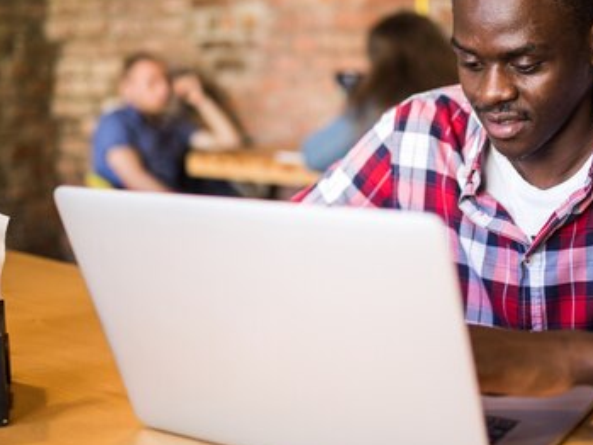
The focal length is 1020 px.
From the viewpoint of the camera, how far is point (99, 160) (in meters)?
3.83

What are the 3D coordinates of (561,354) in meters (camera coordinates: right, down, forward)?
(0.26, 0.13, 1.01)

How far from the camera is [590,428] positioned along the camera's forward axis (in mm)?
1059

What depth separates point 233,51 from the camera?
436 cm

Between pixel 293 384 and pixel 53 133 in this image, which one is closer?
pixel 293 384

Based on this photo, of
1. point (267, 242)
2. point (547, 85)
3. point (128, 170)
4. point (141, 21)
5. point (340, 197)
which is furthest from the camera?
point (141, 21)

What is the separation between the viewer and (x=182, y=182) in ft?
13.5

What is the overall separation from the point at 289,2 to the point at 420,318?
11.4 ft

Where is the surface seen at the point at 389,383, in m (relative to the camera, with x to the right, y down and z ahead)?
(0.08, 0.14, 0.87)

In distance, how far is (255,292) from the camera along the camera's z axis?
90 centimetres

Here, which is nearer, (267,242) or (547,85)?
(267,242)

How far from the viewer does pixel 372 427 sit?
92 cm

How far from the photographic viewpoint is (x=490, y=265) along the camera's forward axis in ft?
4.62

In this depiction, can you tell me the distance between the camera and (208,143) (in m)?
4.25

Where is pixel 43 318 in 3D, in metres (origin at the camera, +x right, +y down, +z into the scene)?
(-0.38, 0.14, 1.57)

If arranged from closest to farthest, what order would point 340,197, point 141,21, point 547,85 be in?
point 547,85 < point 340,197 < point 141,21

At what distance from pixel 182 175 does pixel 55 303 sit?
247 cm

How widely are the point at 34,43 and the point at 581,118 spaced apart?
3.82 m

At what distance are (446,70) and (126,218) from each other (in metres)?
2.32

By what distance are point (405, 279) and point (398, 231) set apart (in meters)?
0.04

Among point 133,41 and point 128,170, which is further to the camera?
point 133,41

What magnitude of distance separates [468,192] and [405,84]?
5.71 ft

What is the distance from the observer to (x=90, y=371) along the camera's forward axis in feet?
4.38
